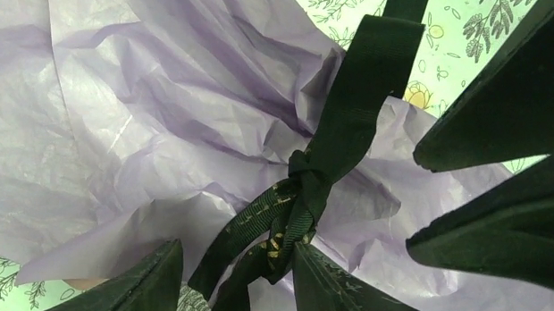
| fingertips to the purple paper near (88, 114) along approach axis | 6.8 cm |
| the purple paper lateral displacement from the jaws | 7.1 cm to the left |
